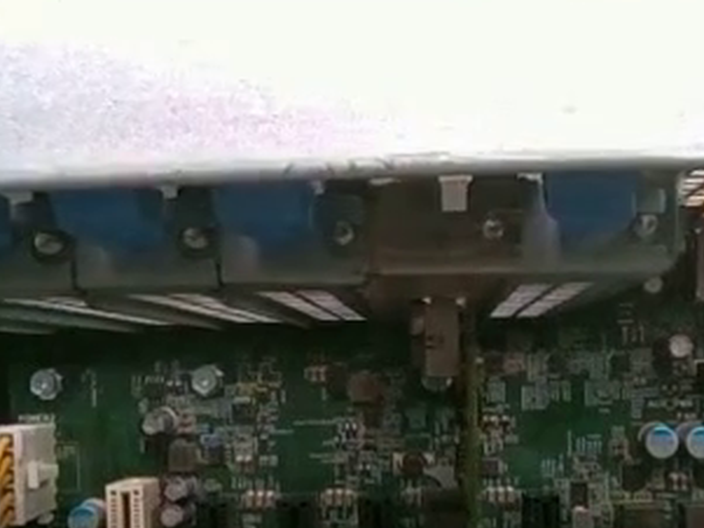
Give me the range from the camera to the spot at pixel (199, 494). about 23.3 centimetres
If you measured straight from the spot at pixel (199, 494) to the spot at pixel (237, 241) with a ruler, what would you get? about 12.4 centimetres
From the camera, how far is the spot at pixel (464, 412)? about 22.6 centimetres
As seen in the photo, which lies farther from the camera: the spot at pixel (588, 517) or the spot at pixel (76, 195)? the spot at pixel (588, 517)
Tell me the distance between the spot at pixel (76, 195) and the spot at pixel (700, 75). about 7.2 centimetres
